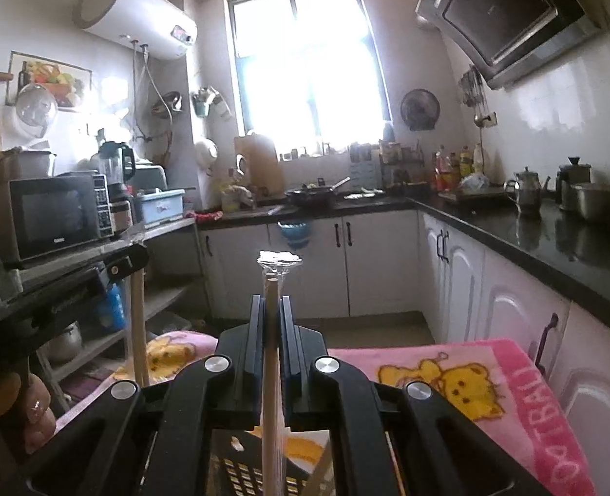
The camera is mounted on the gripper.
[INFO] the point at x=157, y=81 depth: 175.1 cm
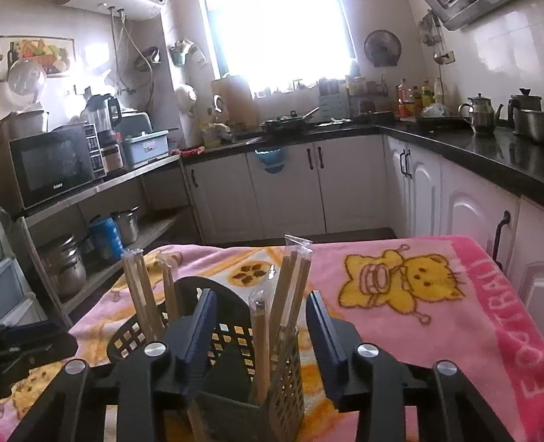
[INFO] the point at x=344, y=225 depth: 170.7 cm
